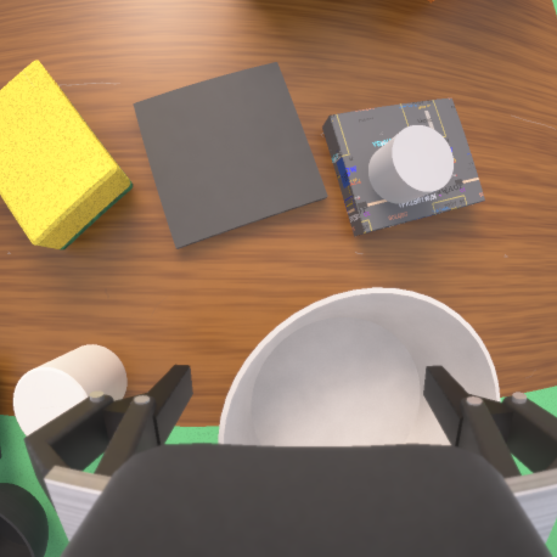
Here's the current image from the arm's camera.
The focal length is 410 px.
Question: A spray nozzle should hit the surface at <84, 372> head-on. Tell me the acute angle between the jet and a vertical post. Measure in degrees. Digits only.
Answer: 90

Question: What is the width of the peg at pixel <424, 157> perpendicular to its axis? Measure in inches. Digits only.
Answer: 1.4

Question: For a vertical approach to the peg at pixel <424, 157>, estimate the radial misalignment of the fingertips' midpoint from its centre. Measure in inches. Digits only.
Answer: 4.6

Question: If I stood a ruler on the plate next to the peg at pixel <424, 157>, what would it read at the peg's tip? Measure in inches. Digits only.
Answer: 1.4

